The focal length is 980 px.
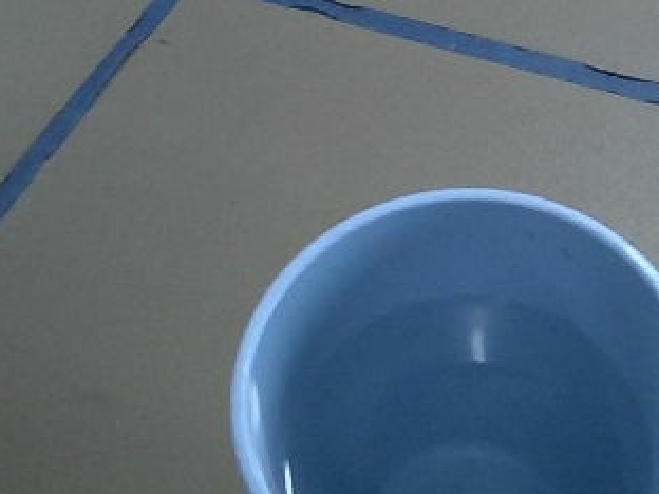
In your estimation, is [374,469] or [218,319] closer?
[374,469]

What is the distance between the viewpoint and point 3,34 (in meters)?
0.377

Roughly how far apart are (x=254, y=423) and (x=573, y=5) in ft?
0.817

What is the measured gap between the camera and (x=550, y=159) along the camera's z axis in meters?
0.316

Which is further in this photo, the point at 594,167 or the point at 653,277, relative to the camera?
the point at 594,167

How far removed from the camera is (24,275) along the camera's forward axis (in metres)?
0.313

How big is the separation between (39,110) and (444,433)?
0.195m

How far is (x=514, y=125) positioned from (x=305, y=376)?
16.4 centimetres

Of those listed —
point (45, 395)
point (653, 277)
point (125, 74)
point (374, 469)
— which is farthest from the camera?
point (125, 74)

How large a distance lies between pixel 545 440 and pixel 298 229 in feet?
0.374

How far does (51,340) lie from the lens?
0.298 meters

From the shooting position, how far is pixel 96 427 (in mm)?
279

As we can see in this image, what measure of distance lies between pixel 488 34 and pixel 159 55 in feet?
0.392

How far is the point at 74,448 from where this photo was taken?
10.89 inches

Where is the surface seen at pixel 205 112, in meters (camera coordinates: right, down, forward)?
(-0.042, -0.046, 0.344)

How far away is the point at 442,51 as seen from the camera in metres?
0.348

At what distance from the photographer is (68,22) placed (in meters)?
0.378

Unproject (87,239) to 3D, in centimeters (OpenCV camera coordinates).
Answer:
(-7.6, -0.2, 31.8)

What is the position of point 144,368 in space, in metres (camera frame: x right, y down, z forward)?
(-0.053, 0.035, 0.289)

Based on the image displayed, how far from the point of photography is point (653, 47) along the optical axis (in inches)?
13.34

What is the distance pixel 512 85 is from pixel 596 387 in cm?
16.0

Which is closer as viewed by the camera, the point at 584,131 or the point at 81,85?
the point at 584,131

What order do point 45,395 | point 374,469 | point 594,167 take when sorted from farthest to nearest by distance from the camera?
1. point 594,167
2. point 45,395
3. point 374,469
